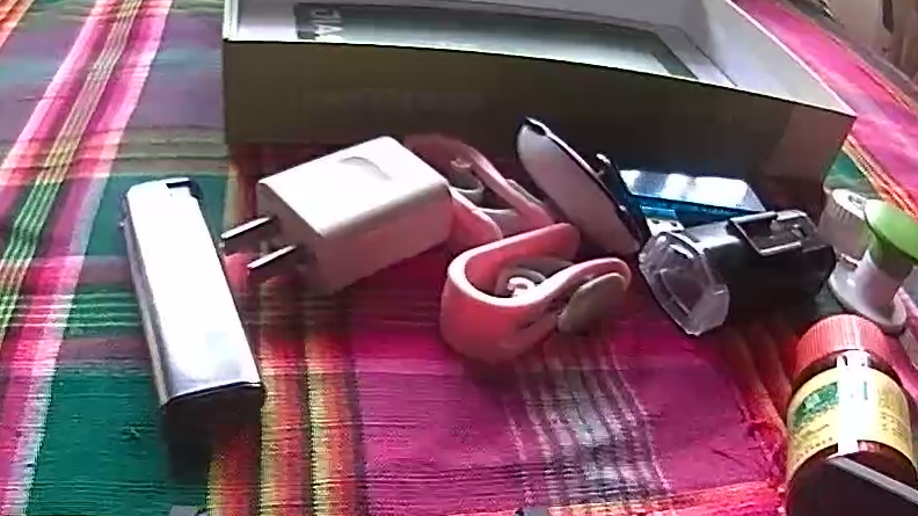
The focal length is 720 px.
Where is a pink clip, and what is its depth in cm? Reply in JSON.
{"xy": [514, 292], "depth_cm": 16.0}
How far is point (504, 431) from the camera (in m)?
0.152
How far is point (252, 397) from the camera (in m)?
0.146
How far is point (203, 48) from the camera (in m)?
0.272
